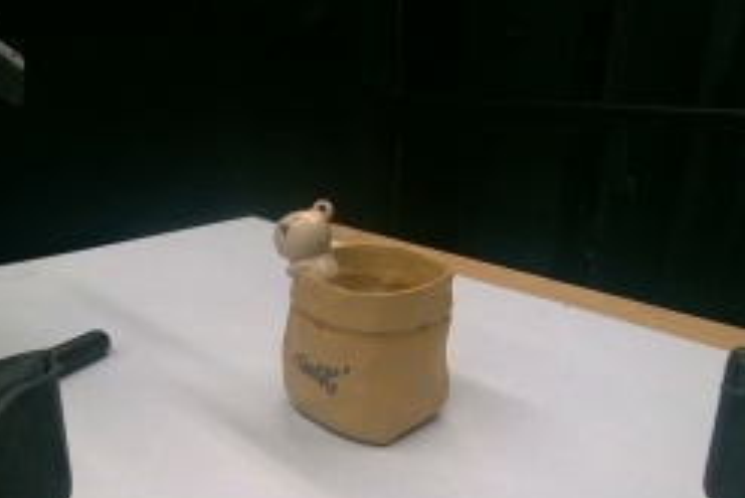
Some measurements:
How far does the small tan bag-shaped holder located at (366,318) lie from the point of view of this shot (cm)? From where the picture was taken, the small tan bag-shaped holder located at (366,318) is about 28.3 cm away.
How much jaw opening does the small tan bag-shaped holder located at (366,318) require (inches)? In reality, the small tan bag-shaped holder located at (366,318) is 3.0 in wide.
